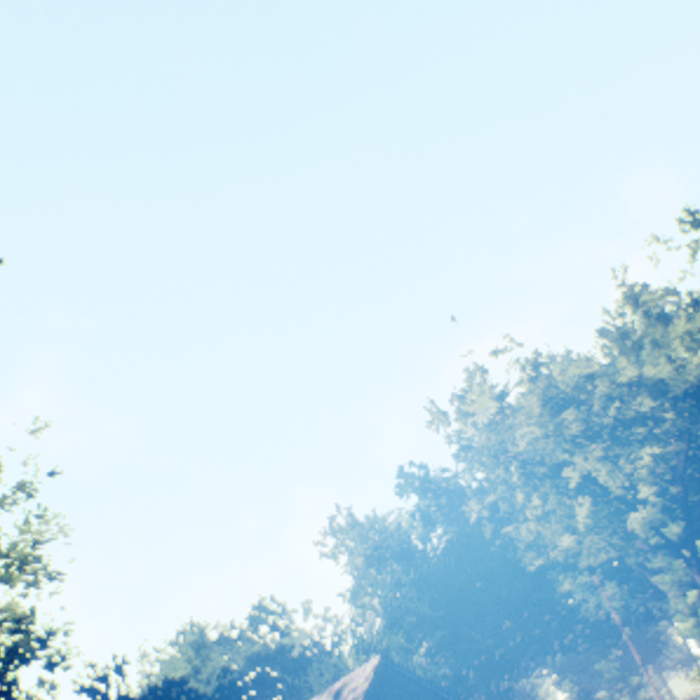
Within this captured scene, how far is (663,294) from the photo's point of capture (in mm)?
31463

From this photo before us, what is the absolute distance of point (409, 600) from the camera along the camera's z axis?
70.7m

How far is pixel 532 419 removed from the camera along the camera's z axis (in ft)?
104

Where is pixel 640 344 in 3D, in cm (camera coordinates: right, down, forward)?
(1277, -12, 3258)

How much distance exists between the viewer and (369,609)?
70419 mm

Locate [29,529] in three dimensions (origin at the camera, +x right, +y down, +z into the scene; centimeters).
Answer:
(-1392, 803, 3303)

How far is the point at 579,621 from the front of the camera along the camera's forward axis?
70.3m

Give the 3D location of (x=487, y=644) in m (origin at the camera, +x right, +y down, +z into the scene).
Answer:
(13.62, 29.14, 69.66)

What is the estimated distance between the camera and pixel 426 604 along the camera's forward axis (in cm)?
7141

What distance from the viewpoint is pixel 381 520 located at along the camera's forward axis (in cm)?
7456

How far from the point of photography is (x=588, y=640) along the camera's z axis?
69.5 meters

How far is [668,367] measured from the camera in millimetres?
30703
